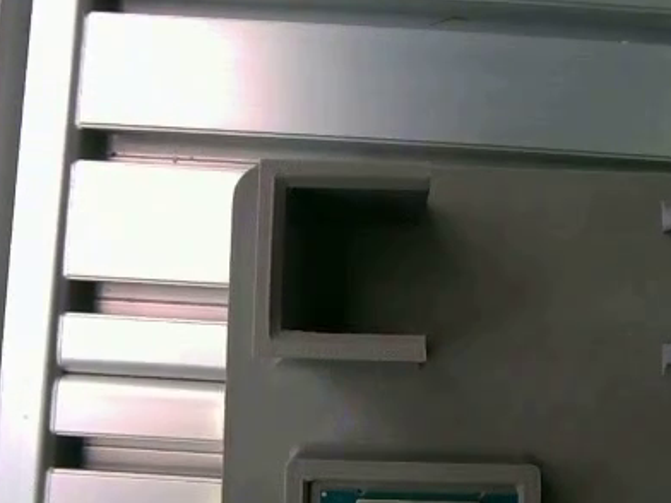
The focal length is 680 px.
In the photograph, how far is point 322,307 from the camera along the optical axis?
0.539ft

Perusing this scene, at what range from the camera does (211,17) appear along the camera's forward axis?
0.187 metres

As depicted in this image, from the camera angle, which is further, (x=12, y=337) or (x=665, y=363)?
(x=12, y=337)

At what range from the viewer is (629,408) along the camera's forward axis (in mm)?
158

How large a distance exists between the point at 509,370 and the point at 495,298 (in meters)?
0.018

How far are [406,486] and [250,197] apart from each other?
8.0cm

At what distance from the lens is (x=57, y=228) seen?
0.183 metres

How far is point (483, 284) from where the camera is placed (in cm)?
16.5

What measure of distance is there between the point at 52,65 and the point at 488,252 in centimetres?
12.4

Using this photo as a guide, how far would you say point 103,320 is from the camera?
18.0 cm

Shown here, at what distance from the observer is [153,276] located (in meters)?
0.180

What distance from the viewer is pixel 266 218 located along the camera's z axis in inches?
5.23

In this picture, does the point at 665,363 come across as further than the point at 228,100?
No

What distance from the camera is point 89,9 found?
192 millimetres

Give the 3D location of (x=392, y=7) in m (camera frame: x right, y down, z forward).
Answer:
(0.016, -0.065, 0.184)

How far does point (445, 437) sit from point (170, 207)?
0.301 feet

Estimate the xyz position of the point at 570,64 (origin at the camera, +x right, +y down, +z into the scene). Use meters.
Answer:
(0.062, -0.049, 0.176)

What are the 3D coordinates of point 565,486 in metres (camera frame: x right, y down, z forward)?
(0.056, 0.058, 0.157)

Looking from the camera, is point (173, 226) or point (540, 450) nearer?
point (540, 450)

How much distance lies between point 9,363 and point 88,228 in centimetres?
4.0
